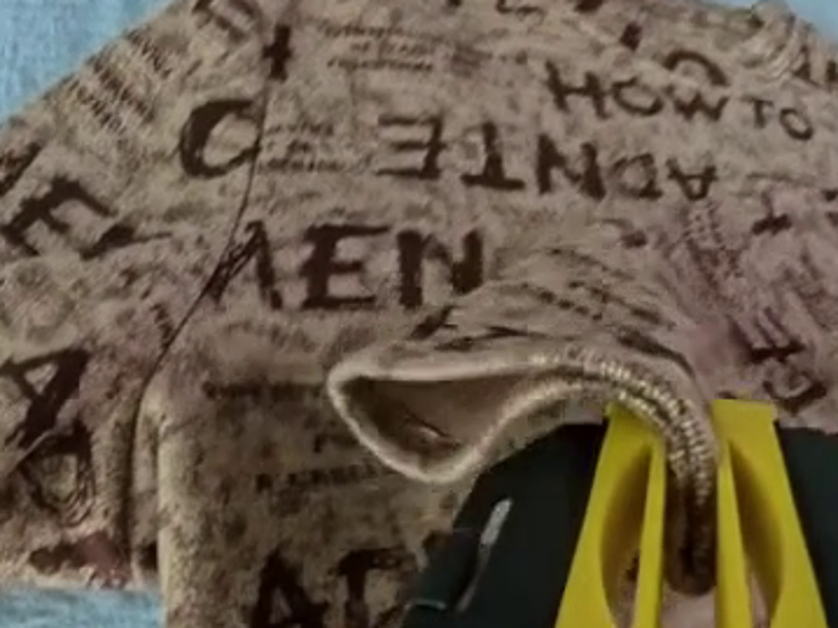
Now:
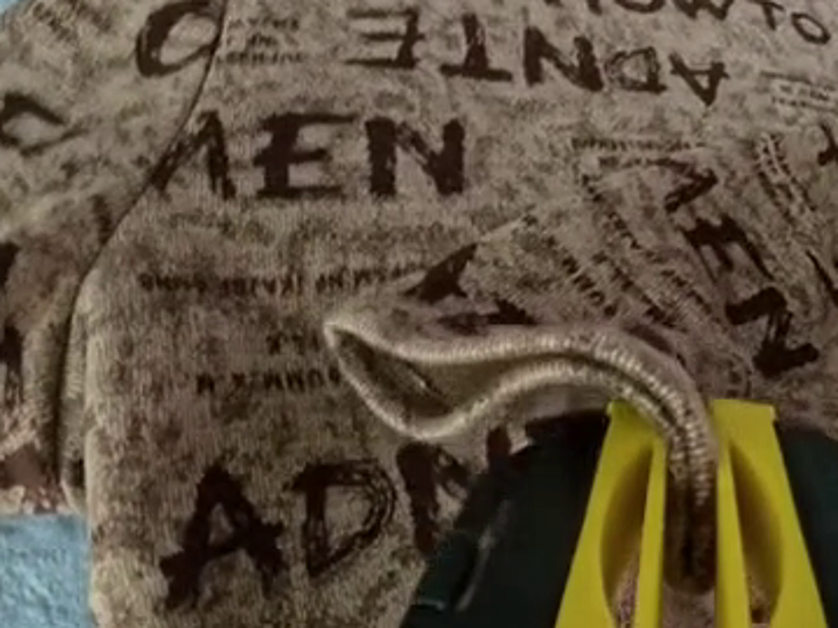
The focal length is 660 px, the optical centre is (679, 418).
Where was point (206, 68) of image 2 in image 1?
[250, 175]
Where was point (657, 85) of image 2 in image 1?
[653, 191]
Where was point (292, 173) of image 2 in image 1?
[332, 284]
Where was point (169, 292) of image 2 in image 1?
[230, 400]
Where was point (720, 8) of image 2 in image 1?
[714, 108]
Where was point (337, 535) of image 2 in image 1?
[374, 612]
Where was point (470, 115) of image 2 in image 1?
[488, 225]
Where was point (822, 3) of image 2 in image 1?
[809, 97]
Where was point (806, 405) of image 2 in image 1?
hidden
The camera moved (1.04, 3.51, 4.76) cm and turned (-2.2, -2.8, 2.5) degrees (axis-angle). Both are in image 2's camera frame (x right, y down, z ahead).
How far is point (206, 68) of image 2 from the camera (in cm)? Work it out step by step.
Same point in image 1: (250, 175)
Lens distortion: too large to triangulate
Depth by eye ≈ 22.0 cm
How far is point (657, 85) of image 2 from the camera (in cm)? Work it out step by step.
Same point in image 1: (653, 191)
Lens distortion: too large to triangulate
Depth by eye ≈ 36.8 cm
